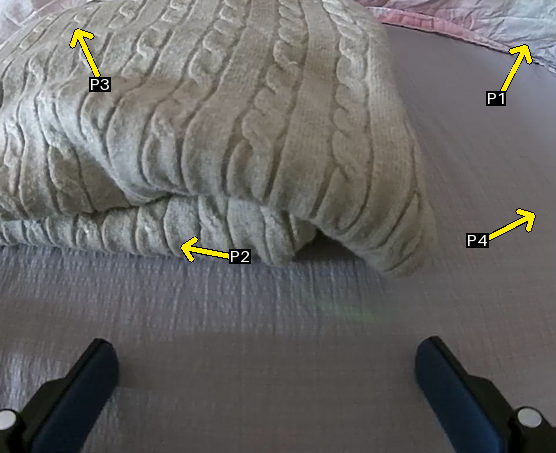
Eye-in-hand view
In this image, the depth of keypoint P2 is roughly 5.0 in.
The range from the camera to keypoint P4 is 6.1 in.
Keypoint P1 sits 10.9 in from the camera.
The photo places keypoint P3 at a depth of 5.9 in.
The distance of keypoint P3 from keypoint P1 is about 15.8 in.
